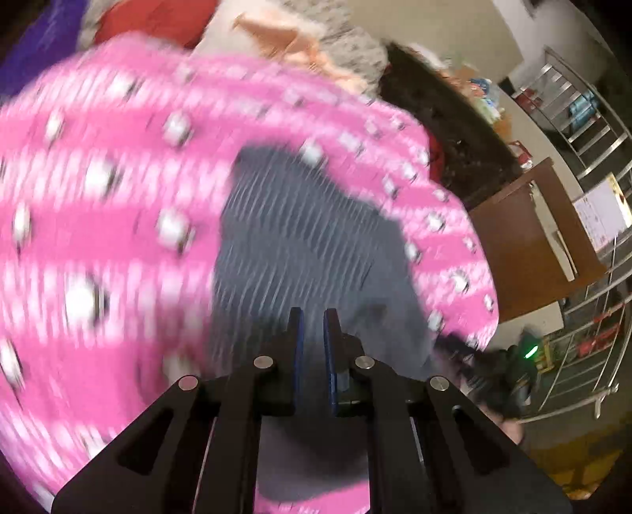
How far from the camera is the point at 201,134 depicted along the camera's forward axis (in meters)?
0.252

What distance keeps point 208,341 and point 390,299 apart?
20.0 centimetres

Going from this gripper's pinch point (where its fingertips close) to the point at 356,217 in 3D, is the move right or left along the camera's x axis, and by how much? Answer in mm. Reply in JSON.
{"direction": "right", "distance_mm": 53}

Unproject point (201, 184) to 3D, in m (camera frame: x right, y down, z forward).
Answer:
(-0.125, -0.082, 0.243)

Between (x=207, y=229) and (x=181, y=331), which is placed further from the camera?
(x=207, y=229)

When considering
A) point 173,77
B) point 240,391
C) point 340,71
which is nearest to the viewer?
point 240,391

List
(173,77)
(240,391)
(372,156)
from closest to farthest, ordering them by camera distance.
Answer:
(240,391), (173,77), (372,156)

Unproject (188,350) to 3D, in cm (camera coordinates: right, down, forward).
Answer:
(-10.3, 7.5, 17.1)

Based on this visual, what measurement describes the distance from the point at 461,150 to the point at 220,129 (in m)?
0.913

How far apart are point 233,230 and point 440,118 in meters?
1.046

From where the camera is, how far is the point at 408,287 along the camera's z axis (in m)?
0.300

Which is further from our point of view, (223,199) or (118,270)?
(223,199)

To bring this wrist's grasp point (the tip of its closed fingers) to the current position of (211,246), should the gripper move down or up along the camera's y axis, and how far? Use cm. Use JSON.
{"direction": "up", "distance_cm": 4.6}

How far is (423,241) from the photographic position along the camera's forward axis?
44.0cm

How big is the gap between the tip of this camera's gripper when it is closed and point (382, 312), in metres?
0.152

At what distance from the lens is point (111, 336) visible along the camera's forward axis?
14.0cm

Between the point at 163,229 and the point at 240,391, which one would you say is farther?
the point at 163,229

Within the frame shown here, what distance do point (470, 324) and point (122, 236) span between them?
549mm

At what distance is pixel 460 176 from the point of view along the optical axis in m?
0.797

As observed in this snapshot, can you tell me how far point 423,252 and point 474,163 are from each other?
0.623m

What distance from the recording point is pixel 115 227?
0.174 m

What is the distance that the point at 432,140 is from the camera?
2.335 feet

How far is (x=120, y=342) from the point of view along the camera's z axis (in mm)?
142

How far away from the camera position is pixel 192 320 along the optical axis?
0.184 meters

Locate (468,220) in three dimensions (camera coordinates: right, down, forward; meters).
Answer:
(0.401, -0.097, 0.536)

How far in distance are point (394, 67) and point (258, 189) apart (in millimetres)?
1293

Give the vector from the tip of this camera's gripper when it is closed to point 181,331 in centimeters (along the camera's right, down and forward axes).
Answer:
(-11.0, 2.6, 4.4)
